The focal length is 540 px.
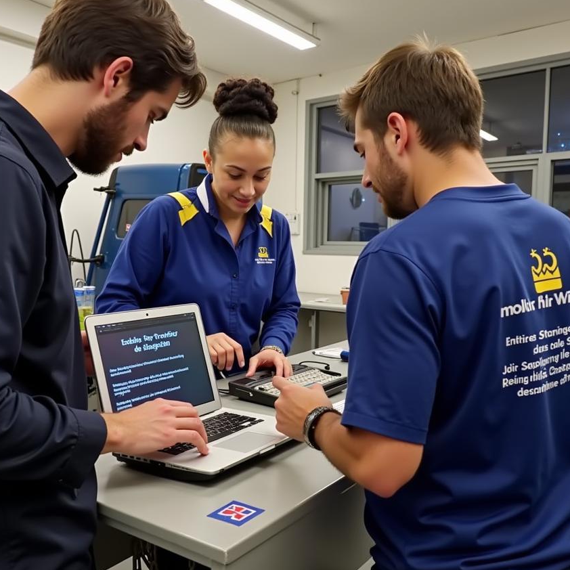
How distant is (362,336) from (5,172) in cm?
49

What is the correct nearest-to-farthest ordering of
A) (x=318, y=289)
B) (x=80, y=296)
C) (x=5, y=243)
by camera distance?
(x=5, y=243)
(x=80, y=296)
(x=318, y=289)

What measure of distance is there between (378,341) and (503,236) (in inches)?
9.4

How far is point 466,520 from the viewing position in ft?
2.45

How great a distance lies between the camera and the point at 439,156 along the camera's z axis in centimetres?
86

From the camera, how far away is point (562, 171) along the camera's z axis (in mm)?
3834

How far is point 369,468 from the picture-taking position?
28.8 inches

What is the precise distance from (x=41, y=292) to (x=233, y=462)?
434mm

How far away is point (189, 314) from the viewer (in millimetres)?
1190

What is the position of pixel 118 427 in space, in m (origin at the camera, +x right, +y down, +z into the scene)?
(-0.25, 0.21, 0.79)

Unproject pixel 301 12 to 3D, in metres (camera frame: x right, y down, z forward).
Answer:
(0.11, -1.82, 3.58)

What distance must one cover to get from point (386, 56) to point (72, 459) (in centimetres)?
80

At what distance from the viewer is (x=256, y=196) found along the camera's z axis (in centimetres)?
162

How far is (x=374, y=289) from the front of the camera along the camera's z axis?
0.74m

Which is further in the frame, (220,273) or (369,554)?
(220,273)

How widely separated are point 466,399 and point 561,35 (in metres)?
3.85

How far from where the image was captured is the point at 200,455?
0.93 m

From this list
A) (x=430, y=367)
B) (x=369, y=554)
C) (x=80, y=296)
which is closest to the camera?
(x=430, y=367)

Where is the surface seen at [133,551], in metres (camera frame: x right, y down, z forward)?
(-0.31, 0.55, 1.10)

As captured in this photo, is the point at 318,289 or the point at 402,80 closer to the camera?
the point at 402,80

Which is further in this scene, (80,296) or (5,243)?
(80,296)

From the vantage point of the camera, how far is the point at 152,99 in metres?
0.84

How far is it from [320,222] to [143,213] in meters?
3.68
